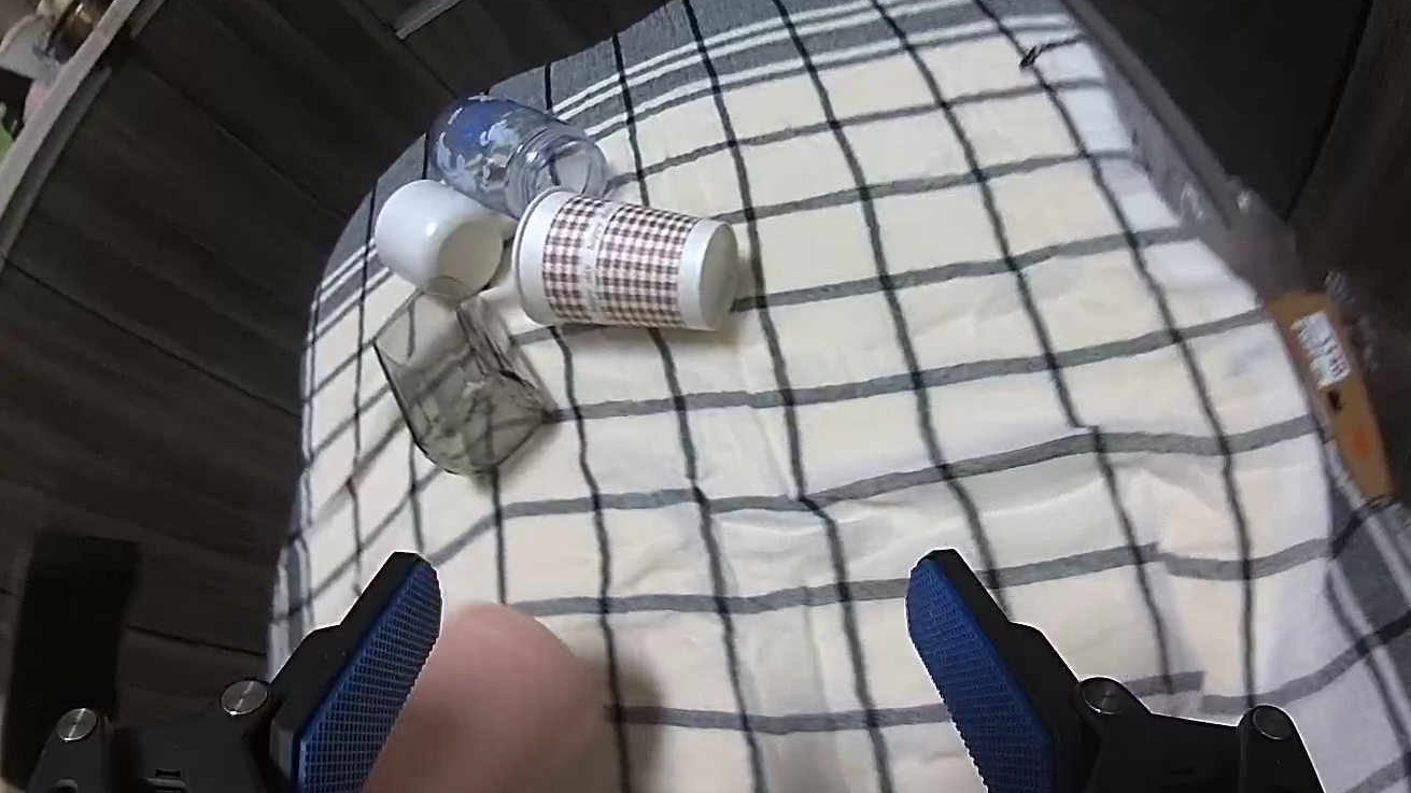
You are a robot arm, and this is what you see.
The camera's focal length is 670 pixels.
If you ran np.flipud on the photo, which side would the cloth near (x=976, y=342) appear on, left or right?
Answer:
right
Between saying the cloth near (x=976, y=342) is on the photo's right and saying it is on the photo's left, which is the mistake, the second or the first?
Answer:
the second
